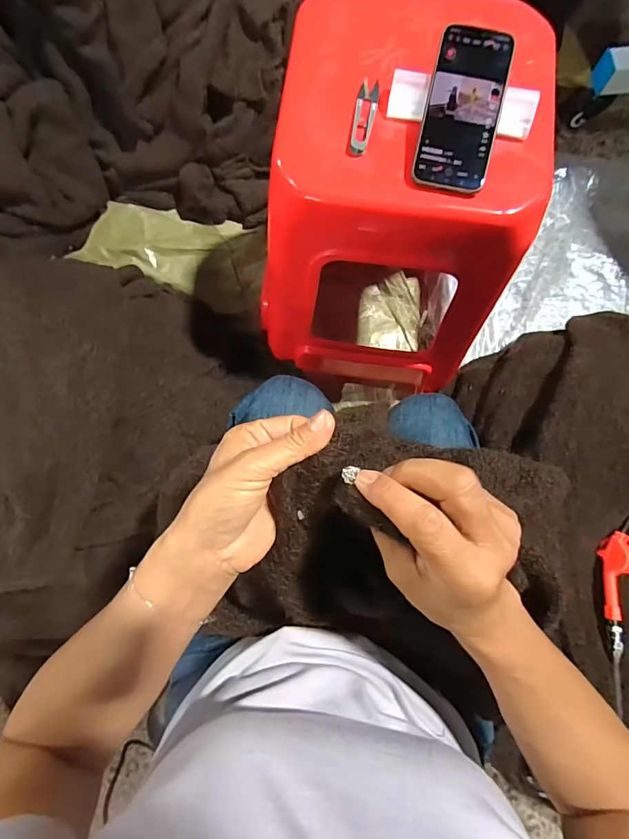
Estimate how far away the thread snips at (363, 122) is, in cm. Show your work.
Edges: (366, 80), (352, 156)
Real span across the view ≈ 8.3 cm
Span in the image = √((366 − 352)² + (156 − 80)²) = 77 px
Focal length ≈ 430 px
Depth = focal length × real span ÷ span in the image = 430 × 8.3 ÷ 77 = 46.4 cm
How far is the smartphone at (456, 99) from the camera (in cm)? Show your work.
Edges: (481, 27), (443, 191)
Real span across the view ≈ 17.2 cm
Span in the image = √((481 − 443)² + (191 − 27)²) = 168 px
Depth = focal length × real span ÷ span in the image = 430 × 17.2 ÷ 168 = 44.0 cm
